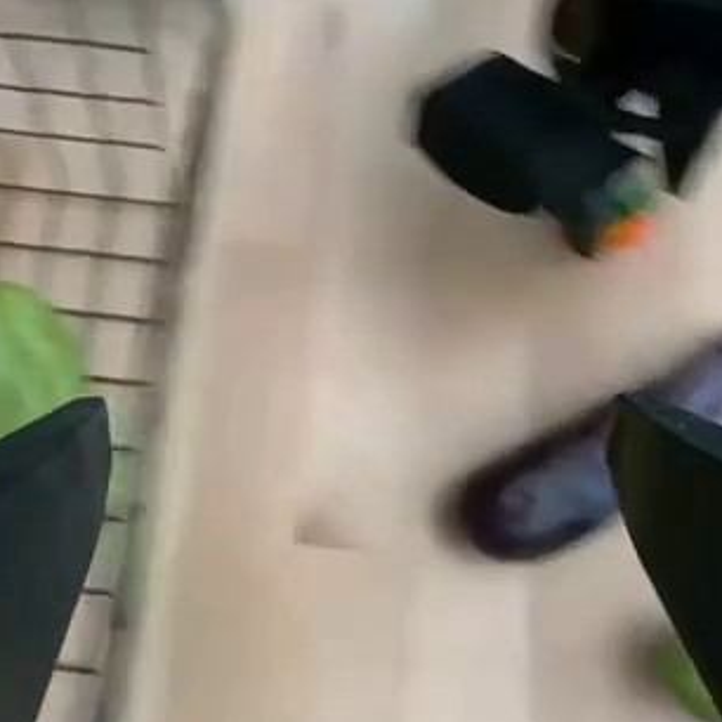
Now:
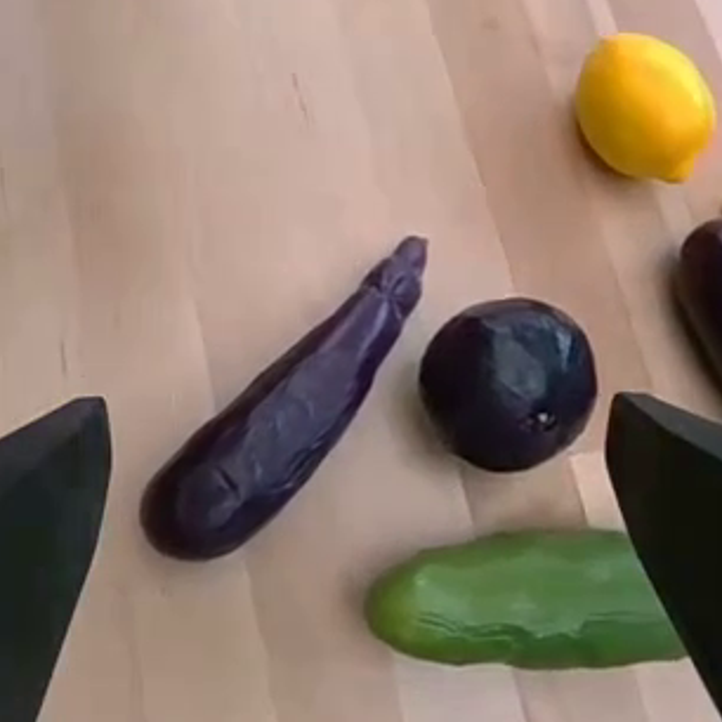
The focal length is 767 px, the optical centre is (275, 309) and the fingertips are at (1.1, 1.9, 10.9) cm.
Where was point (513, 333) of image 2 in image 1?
out of view
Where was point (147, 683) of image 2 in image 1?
[416, 647]
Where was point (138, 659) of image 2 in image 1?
[412, 623]
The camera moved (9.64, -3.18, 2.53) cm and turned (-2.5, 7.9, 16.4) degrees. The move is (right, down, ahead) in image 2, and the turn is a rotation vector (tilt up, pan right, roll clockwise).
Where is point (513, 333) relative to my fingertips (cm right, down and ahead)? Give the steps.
Match in image 1: out of view, so can't triangulate
Estimated depth ≈ 28.4 cm
Right of the camera = (x - centre x) · depth / focal length = (513 - 275) · 28.4 / 767 = 8.8 cm
Down from the camera = (y - centre y) · depth / focal length = (333 - 309) · 28.4 / 767 = 0.9 cm
From the fingertips = (right, down, depth) - fingertips = (8.8, 0.9, 28.4) - (1.1, 1.9, 10.9) = (7.7, -1.0, 17.5) cm
Between the fingers? no
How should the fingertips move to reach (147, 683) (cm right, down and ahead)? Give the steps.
Match in image 1: (416, 647)
Lens distortion: small
Without the rotation = (416, 647) rotated by (2.5, -7.9, -16.4) degrees = (390, 565)
Parallax in x = 390 - 147 = 243 px
Pixels from centre = 390 - 275 = 115 px
Depth = (focal length · move right - pixels from centre · move ahead) / parallax = (767 · 9.64 - 115 · 2.53) / 243 = (7393.88 - 290.95) / 243 = 7102.93 / 243 = 29.2 cm
Right of the camera ≈ -4.9 cm
Down from the camera ≈ 14.4 cm
From the fingertips = (right, down, depth) - fingertips = (-4.9, 14.4, 29.2) - (1.1, 1.9, 10.9) = (-6.0, 12.5, 18.3) cm
Between the fingers? no
